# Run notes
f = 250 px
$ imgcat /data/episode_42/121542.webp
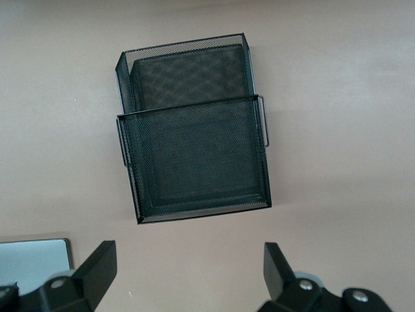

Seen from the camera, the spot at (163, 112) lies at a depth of 18 inches.
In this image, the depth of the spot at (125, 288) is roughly 25 inches.
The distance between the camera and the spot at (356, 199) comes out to 23 inches.
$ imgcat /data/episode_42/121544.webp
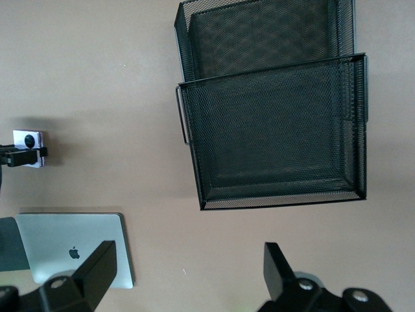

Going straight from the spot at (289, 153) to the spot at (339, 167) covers 4 inches.
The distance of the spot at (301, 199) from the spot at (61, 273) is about 27 inches.
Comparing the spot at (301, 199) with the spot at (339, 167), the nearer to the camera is the spot at (301, 199).
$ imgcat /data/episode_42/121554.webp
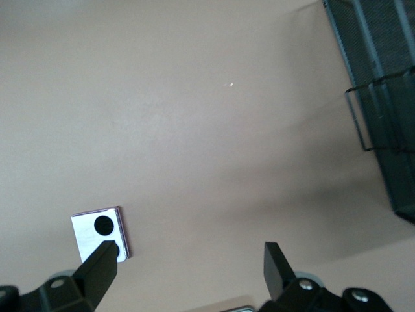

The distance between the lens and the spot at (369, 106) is 13 inches.
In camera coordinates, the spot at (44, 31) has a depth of 15 inches.
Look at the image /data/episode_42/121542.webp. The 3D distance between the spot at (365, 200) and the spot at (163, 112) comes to 20 inches.
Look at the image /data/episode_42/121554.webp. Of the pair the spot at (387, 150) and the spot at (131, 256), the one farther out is the spot at (131, 256).
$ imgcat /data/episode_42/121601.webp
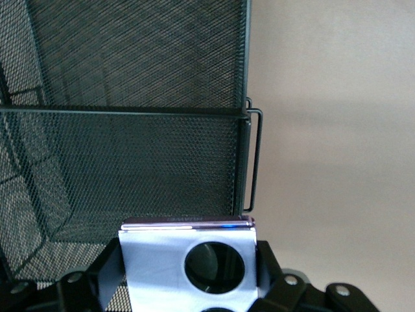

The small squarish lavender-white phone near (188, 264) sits 6 inches from the camera.
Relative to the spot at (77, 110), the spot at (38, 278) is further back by 4 inches.
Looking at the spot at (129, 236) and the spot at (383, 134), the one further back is the spot at (383, 134).
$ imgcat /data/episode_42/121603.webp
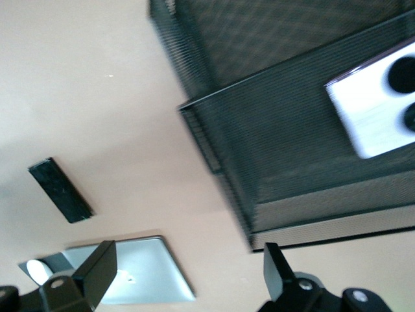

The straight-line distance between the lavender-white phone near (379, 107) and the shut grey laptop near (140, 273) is 24 inches.
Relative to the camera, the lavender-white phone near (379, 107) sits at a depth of 8 inches.
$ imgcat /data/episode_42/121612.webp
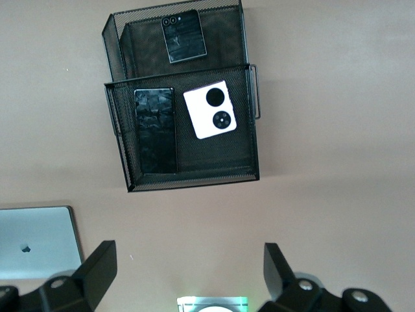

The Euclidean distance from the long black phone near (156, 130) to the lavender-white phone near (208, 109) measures 4 inches.
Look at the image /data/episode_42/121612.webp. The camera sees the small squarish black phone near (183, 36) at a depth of 18 inches.
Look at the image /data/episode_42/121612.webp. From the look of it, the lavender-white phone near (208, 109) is 17 inches from the camera.
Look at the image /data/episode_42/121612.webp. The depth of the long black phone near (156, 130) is 18 inches.
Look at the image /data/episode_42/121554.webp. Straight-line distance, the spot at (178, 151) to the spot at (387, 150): 11 inches.
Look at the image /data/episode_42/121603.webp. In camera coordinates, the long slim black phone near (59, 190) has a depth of 22 inches.
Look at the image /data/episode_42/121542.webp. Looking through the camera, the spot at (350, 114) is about 22 inches away.
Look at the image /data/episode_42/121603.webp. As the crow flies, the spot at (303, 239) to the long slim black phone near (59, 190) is 20 inches.
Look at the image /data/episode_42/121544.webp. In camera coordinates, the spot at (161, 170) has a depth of 22 inches.
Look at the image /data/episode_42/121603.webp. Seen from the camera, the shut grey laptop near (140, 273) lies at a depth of 25 inches.
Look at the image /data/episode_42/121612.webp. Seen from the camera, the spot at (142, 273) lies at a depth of 27 inches.
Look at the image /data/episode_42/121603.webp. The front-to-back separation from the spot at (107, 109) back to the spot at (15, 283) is 14 inches.
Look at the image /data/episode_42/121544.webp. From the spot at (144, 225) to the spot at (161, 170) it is 6 inches.
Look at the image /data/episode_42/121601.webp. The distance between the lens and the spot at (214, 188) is 14 inches.
